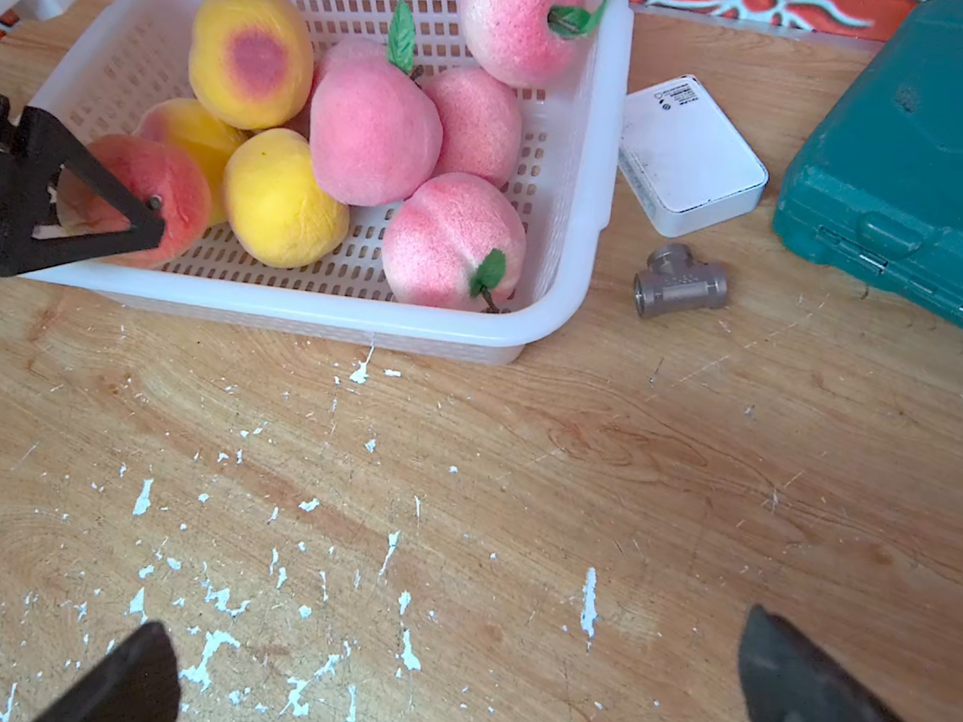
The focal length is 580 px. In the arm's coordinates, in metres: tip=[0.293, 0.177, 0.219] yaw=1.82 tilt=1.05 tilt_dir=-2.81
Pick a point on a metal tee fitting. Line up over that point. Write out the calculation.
Metal tee fitting: at (679, 278)
Going straight down, the gripper lands at: (527, 699)
Gap right in the picture: about 0.098 m
Gap up in the picture: about 0.190 m
Picture right, in the arm's axes = (cos(yaw), sin(yaw)) = (cos(1.82), sin(1.82)) = (-0.247, 0.969)
Picture up, in the arm's axes = (-sin(yaw), cos(yaw)) = (-0.969, -0.247)
Move = gap right * picture right + gap up * picture up = 0.098 * (-0.247, 0.969) + 0.190 * (-0.969, -0.247) = (-0.208, 0.048) m
Goal = tip + move = (0.293, 0.177) + (-0.208, 0.048) = (0.085, 0.225) m
Distance to move = sqrt((-0.208)^2 + 0.048^2) = 0.213 m
Lined up already (within 0.02 m)? 0.213 >= 0.02, so no
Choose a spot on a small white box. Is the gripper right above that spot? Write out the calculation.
Small white box: at (691, 158)
Going straight down, the gripper lands at: (527, 699)
Gap right in the picture: about 0.121 m
Gap up in the picture: about 0.276 m
Picture right, in the arm's axes = (cos(yaw), sin(yaw)) = (cos(1.82), sin(1.82)) = (-0.247, 0.969)
Picture up, in the arm's axes = (-sin(yaw), cos(yaw)) = (-0.969, -0.247)
Move = gap right * picture right + gap up * picture up = 0.121 * (-0.247, 0.969) + 0.276 * (-0.969, -0.247) = (-0.297, 0.049) m
Goal = tip + move = (0.293, 0.177) + (-0.297, 0.049) = (-0.004, 0.226) m
Distance to move = sqrt((-0.297)^2 + 0.049^2) = 0.301 m
Lined up (within 0.02 m)? 0.301 >= 0.02, so no
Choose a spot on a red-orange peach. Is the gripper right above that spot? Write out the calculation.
Red-orange peach: at (178, 187)
Going straight down, the gripper lands at: (527, 699)
Gap right in the picture: about -0.170 m
Gap up in the picture: about 0.215 m
Picture right, in the arm's axes = (cos(yaw), sin(yaw)) = (cos(1.82), sin(1.82)) = (-0.247, 0.969)
Picture up, in the arm's axes = (-sin(yaw), cos(yaw)) = (-0.969, -0.247)
Move = gap right * picture right + gap up * picture up = -0.170 * (-0.247, 0.969) + 0.215 * (-0.969, -0.247) = (-0.166, -0.218) m
Goal = tip + move = (0.293, 0.177) + (-0.166, -0.218) = (0.127, -0.041) m
Distance to move = sqrt((-0.166)^2 + (-0.218)^2) = 0.274 m
Lined up (within 0.02 m)? 0.274 >= 0.02, so no
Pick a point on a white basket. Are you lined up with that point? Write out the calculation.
White basket: at (604, 169)
Going straight down, the gripper lands at: (527, 699)
Gap right in the picture: about 0.052 m
Gap up in the picture: about 0.197 m
Picture right, in the arm's axes = (cos(yaw), sin(yaw)) = (cos(1.82), sin(1.82)) = (-0.247, 0.969)
Picture up, in the arm's axes = (-sin(yaw), cos(yaw)) = (-0.969, -0.247)
Move = gap right * picture right + gap up * picture up = 0.052 * (-0.247, 0.969) + 0.197 * (-0.969, -0.247) = (-0.204, 0.002) m
Goal = tip + move = (0.293, 0.177) + (-0.204, 0.002) = (0.089, 0.179) m
Distance to move = sqrt((-0.204)^2 + 0.002^2) = 0.204 m
Lined up (within 0.02 m)? 0.204 >= 0.02, so no
